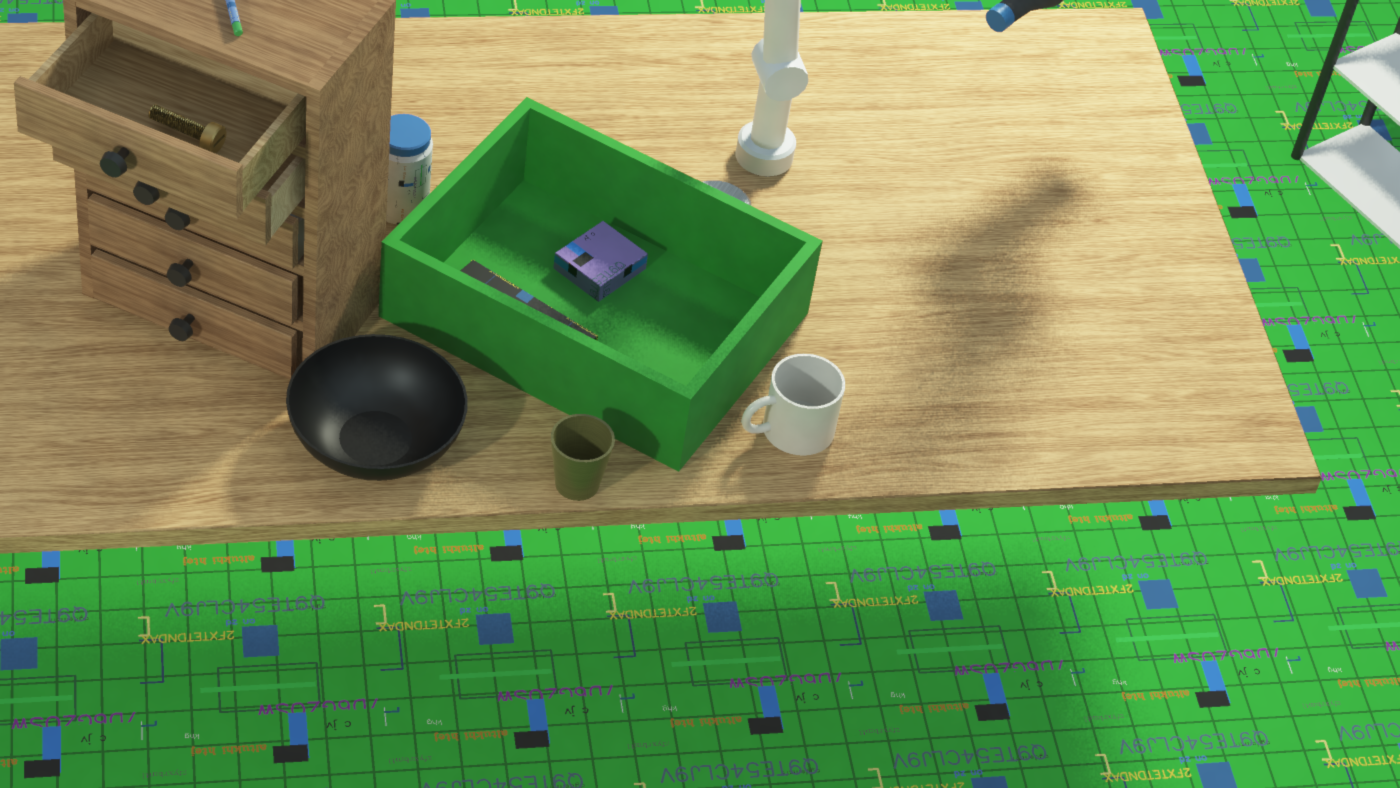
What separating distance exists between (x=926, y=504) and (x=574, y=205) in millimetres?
579

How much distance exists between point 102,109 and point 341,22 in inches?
10.41

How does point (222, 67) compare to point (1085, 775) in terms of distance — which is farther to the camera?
point (1085, 775)

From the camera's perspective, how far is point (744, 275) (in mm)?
3366

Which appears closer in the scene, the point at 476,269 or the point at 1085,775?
the point at 476,269

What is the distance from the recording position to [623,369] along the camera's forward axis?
3123 mm

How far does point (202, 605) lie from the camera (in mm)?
4014

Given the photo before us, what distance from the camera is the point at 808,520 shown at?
4242mm

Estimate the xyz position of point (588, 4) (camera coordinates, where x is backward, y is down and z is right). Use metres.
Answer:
(-4.968, -0.671, -0.192)

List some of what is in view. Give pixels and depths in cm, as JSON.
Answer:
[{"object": "mug", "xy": [800, 405], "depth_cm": 316.4}, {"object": "box", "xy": [600, 261], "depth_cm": 334.8}]

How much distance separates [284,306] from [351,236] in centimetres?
10.6

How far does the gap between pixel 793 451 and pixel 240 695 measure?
1.07m

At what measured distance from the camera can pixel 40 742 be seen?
3832mm

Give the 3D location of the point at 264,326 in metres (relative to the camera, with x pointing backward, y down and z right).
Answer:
(-3.148, -0.074, -0.475)

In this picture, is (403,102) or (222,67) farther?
(403,102)

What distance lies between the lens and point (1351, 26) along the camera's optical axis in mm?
5162

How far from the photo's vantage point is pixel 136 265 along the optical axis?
318.6 cm

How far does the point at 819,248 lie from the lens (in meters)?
3.29
